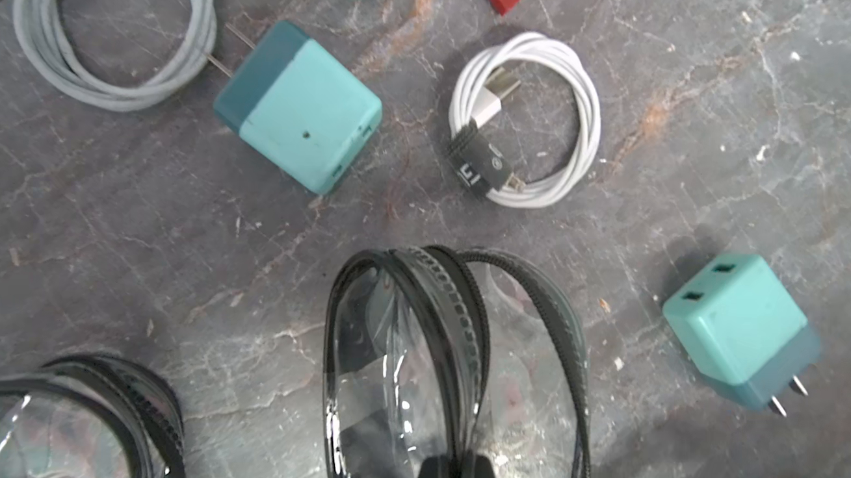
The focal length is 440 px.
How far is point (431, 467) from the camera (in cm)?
8.7
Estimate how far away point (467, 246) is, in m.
0.187
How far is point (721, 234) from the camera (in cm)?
20.2
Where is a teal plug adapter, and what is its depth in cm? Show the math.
Pixel: (296, 104)
Edges: (263, 154), (335, 59)
Apparent size = √((335 - 263)² + (154 - 59)²) = 119 px
Physical size ≈ 4.0 cm
Depth = focal length × physical size / apparent size = 440 × 4.0 / 119 = 14.8 cm
